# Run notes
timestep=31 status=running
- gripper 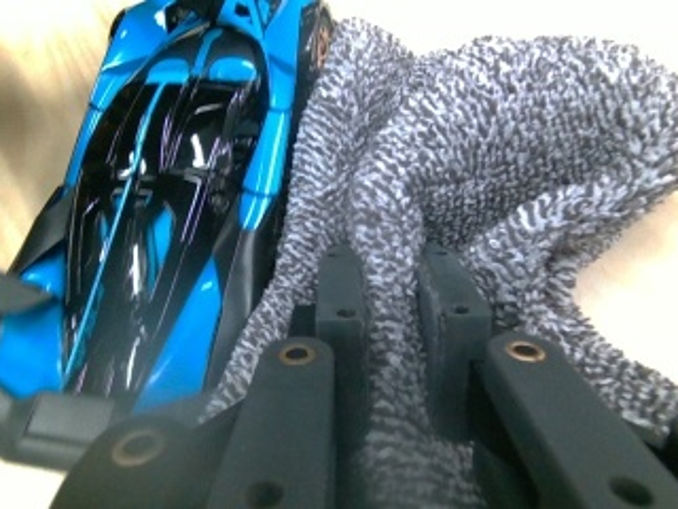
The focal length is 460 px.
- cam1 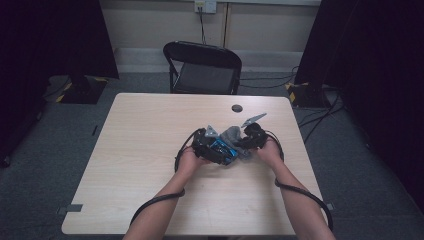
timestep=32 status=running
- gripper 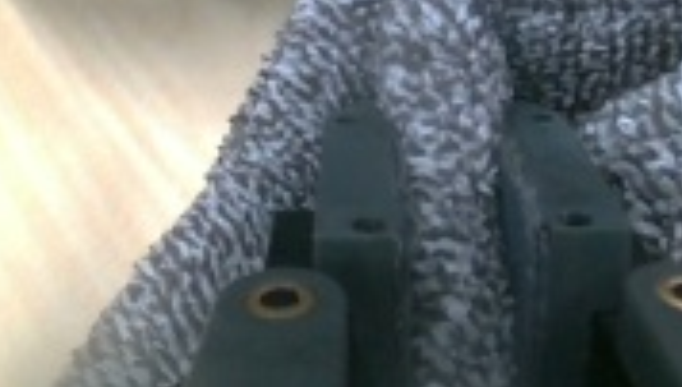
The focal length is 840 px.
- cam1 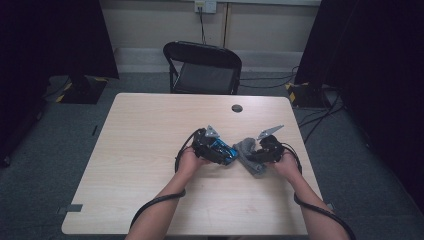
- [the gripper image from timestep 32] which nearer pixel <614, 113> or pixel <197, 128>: pixel <614, 113>
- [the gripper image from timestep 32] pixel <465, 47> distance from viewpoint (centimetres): 8.0
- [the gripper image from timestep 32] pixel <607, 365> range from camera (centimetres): 6.8
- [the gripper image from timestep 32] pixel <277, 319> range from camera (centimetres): 6.2
